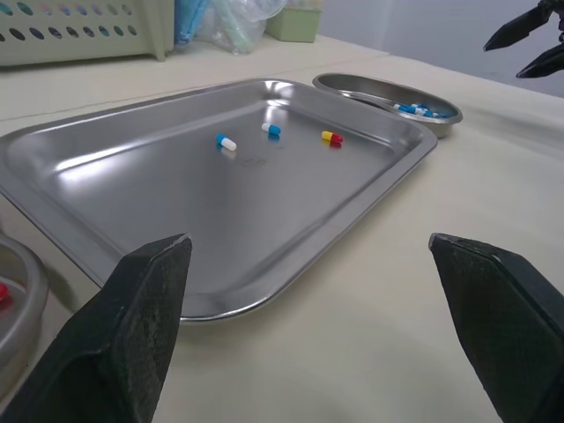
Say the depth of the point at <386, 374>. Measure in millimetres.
139

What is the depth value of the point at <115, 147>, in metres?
0.269

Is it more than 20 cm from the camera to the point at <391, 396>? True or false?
false

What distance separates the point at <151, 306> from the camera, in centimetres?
7.0

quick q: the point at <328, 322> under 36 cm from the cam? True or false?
true

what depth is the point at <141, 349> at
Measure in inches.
2.5

